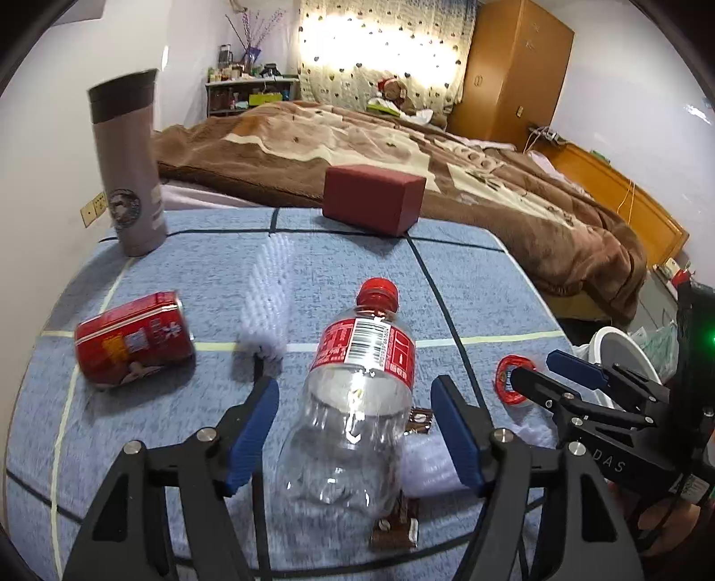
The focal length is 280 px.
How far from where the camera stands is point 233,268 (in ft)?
0.789

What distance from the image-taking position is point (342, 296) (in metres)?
0.238

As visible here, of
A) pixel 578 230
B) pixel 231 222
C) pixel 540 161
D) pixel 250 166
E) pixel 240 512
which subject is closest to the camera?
pixel 240 512

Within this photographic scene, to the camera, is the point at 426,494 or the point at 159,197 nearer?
the point at 426,494

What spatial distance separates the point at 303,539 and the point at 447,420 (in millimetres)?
105

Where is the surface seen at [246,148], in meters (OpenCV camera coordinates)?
(-0.264, -0.394, 0.557)

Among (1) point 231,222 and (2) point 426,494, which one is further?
(1) point 231,222

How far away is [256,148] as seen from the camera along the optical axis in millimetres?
569

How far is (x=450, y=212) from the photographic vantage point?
52.4 centimetres

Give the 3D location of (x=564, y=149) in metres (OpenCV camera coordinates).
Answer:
(1.454, -1.099, 1.231)

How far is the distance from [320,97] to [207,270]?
7.916 ft

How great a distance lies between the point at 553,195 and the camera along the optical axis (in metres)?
0.831

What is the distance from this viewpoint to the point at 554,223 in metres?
0.621

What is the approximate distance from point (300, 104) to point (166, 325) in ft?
5.445

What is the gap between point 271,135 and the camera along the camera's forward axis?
63.8 cm

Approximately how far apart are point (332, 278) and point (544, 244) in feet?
2.034

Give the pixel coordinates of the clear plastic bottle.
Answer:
(352,402)

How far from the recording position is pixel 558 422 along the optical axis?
0.364ft
